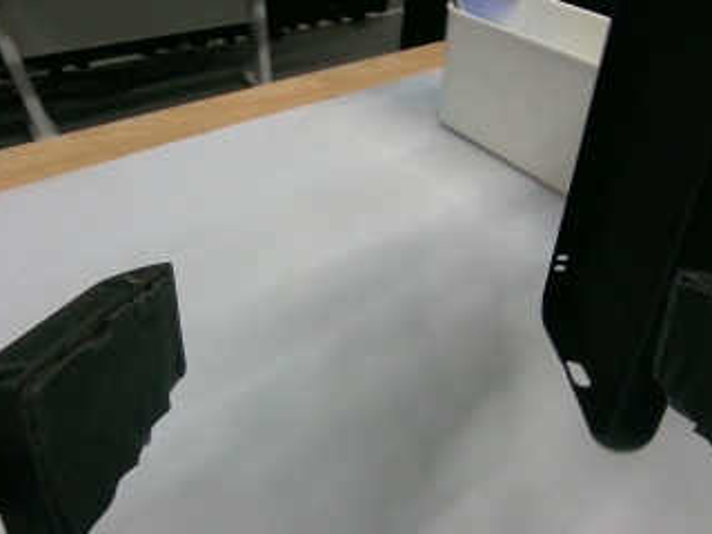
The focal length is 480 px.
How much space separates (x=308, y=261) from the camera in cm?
28.8

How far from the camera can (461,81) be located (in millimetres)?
374

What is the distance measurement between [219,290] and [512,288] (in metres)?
0.167

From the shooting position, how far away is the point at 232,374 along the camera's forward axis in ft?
0.754

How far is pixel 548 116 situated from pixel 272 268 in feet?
0.696

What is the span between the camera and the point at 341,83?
1.708 feet

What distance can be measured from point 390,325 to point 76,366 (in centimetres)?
20.1

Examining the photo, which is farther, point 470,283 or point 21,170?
point 21,170

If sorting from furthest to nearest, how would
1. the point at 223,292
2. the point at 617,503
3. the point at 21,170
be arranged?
the point at 21,170
the point at 223,292
the point at 617,503

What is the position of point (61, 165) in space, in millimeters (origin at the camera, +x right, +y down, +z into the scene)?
(-230, -79, 383)

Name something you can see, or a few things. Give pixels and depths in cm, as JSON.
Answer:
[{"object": "case", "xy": [659, 190], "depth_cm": 14.7}]

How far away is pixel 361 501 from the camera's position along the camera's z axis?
7.48 inches

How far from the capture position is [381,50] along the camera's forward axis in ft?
7.256

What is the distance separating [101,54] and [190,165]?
6.151 feet

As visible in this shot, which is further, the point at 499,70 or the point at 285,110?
the point at 285,110

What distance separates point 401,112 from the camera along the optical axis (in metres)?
0.433

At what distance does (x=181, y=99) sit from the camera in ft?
5.859

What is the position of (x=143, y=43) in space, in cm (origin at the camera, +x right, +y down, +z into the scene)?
(-79.6, -83.9, 183.4)
